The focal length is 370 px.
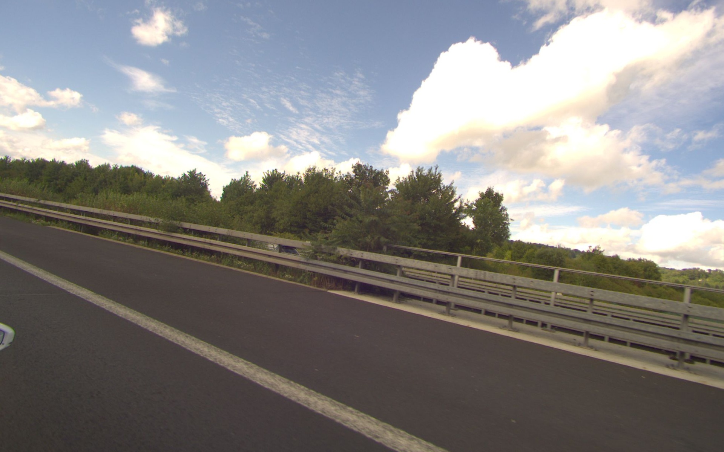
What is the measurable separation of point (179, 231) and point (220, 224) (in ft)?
4.64

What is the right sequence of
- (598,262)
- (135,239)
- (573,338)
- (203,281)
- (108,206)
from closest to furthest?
1. (573,338)
2. (203,281)
3. (135,239)
4. (108,206)
5. (598,262)

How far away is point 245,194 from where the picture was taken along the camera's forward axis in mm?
43322

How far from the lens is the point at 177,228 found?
1309cm

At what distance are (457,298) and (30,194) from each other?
26230 mm

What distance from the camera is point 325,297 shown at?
27.9 feet

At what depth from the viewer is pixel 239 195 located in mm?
46811

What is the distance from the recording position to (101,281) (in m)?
6.97

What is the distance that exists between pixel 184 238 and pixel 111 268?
14.3 ft

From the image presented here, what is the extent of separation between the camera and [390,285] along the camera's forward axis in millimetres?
8657

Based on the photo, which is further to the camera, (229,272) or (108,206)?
(108,206)

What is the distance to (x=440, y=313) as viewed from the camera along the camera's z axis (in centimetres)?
811

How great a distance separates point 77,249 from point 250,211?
30260 mm

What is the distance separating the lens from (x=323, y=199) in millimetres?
37561

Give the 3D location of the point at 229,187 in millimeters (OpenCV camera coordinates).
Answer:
(-20248, -7041, 56148)

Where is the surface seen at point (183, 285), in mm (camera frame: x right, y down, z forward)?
(-3749, 986, 7752)

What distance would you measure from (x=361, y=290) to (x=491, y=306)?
365 centimetres

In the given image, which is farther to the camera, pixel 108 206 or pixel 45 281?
pixel 108 206

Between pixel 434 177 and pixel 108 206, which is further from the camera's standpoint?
pixel 434 177

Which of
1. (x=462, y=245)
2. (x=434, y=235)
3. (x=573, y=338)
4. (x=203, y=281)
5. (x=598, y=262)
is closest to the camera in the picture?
(x=573, y=338)

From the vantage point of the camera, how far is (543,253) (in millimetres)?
75110

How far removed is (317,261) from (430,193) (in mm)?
22603

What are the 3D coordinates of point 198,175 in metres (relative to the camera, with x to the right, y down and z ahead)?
(-24.85, -8.71, 55.83)
